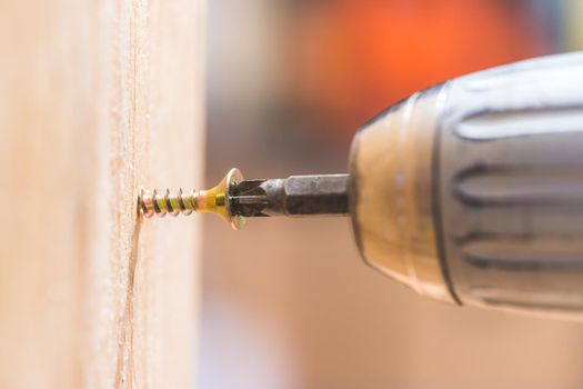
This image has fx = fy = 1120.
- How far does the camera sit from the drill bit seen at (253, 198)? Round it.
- Roughly 10 cm
